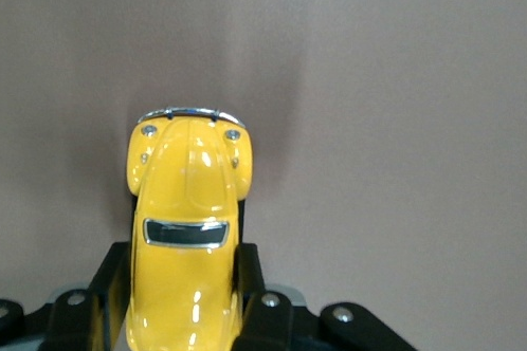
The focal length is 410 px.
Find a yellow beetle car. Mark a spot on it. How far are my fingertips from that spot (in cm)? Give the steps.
Where the fingertips would meet: at (186, 266), depth: about 16.4 cm
Yellow beetle car: at (191, 155), depth: about 14.0 cm
Ahead = object depth - fingertip depth = 14.0 - 16.4 = -2.4 cm
Right of the fingertips: about 0.3 cm
Down from the fingertips: about -4.7 cm
Distance = sqrt(ahead^2 + right^2 + down^2) = sqrt((-2.4)^2 + 0.3^2 + (-4.7)^2) = 5.3 cm
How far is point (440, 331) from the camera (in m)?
0.180
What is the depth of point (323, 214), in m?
0.171
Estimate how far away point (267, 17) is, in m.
0.159
